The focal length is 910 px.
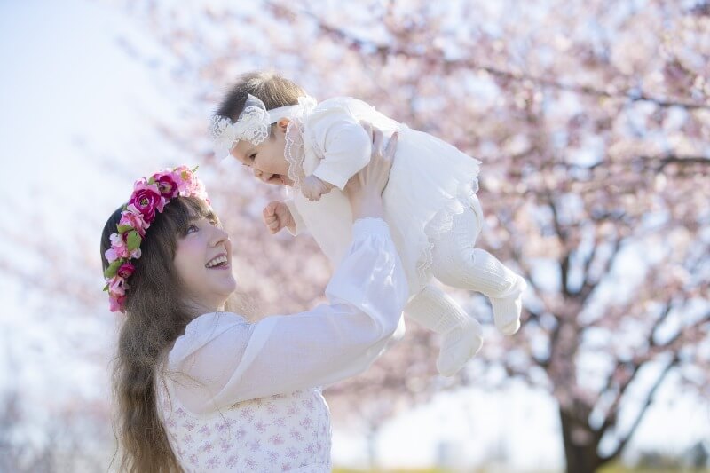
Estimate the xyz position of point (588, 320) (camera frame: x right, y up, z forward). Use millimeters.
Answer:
(2066, -745, 8023)

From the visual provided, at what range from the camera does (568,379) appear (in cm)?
771

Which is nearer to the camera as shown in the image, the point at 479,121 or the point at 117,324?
the point at 117,324

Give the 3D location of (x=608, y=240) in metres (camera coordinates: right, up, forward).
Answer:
(2.21, -0.03, 7.91)

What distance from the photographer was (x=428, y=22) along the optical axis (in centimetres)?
573

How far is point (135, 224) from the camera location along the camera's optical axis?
2.46 meters

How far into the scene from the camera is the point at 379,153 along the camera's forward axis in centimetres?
229

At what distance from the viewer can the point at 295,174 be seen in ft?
7.89

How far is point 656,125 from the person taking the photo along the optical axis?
5316mm

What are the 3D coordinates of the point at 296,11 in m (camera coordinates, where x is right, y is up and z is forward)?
(-0.33, 1.28, 5.18)

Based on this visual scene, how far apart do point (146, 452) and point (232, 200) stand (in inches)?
260

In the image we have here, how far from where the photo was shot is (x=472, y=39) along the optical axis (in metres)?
5.91

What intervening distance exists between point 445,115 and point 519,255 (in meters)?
1.48

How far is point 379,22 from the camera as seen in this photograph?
5.61 metres

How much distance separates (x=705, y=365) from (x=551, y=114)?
2.53 m

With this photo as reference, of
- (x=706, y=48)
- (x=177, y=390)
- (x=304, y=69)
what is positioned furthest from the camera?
(x=304, y=69)

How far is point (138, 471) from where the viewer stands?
7.93ft

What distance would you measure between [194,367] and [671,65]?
318 centimetres

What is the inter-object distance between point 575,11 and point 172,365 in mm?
6376

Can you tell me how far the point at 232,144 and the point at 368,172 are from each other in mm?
435

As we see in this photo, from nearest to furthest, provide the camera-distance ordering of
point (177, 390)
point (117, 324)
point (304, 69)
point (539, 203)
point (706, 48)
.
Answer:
1. point (177, 390)
2. point (117, 324)
3. point (706, 48)
4. point (539, 203)
5. point (304, 69)

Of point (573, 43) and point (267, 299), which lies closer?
point (573, 43)

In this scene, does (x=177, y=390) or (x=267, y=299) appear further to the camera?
(x=267, y=299)
